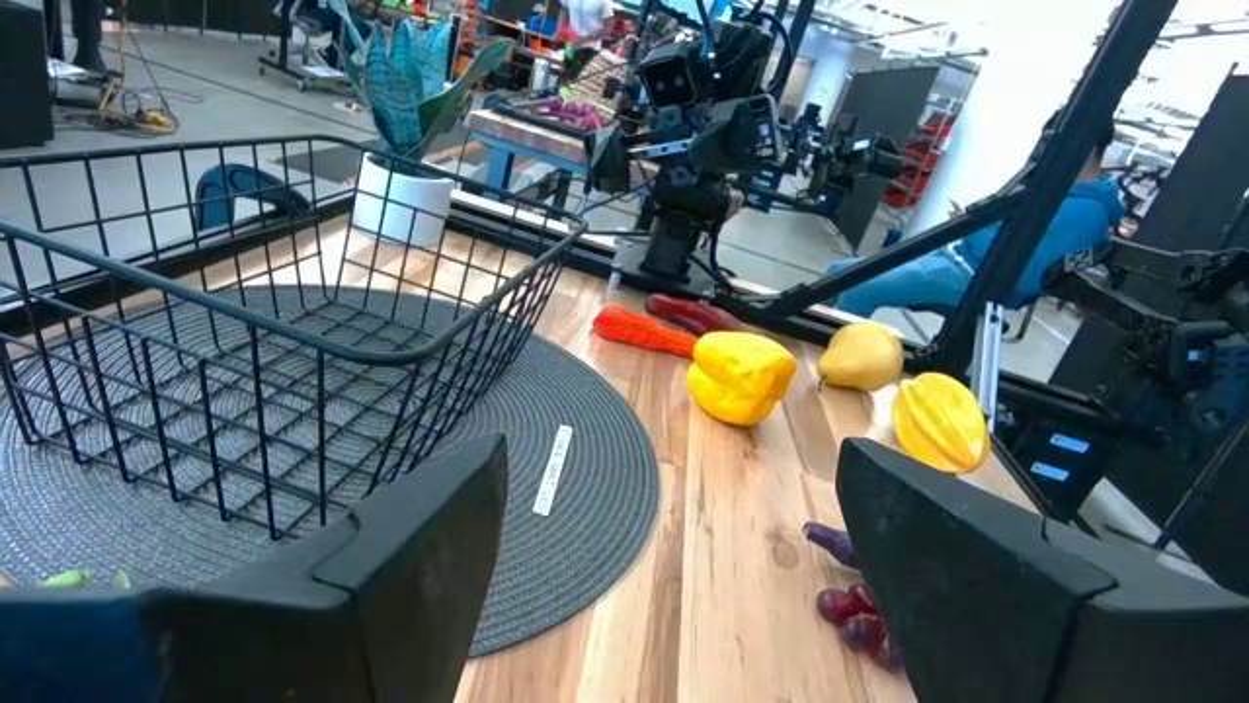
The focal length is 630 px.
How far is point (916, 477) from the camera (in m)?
0.087
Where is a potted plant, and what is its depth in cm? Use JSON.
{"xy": [397, 77], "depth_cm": 59.3}
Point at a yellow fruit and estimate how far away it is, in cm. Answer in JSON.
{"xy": [861, 362], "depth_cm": 62.8}
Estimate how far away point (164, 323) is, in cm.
41.1
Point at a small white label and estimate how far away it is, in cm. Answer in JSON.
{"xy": [553, 471], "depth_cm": 39.0}
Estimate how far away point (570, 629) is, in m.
0.292
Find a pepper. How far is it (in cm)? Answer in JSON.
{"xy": [744, 368], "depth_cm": 49.0}
